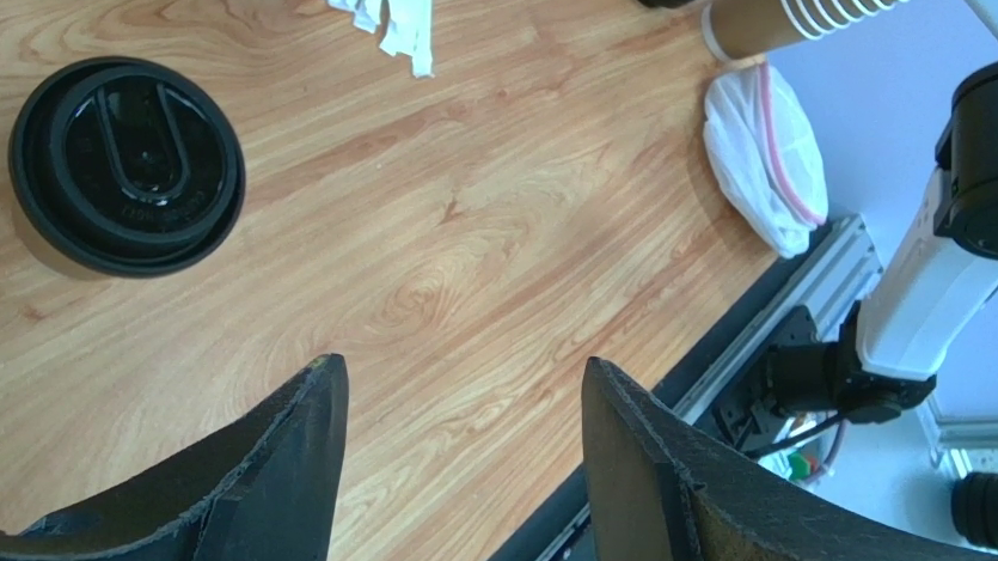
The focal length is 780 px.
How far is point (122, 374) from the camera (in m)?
0.377
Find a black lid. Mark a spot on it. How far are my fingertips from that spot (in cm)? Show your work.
Where the fingertips would meet: pixel (463, 378), depth ~ 14.9 cm
Black lid: pixel (124, 144), depth ~ 29.6 cm
Forward = object depth - fingertip depth = 29.6 - 14.9 = 14.7 cm
Right of the fingertips ~ -13.0 cm
Down from the fingertips ~ -7.1 cm
Distance = sqrt(forward**2 + right**2 + down**2) = sqrt(14.7**2 + (-13.0)**2 + (-7.1)**2) = 20.9 cm
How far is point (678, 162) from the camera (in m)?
0.707
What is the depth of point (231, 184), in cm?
31.8
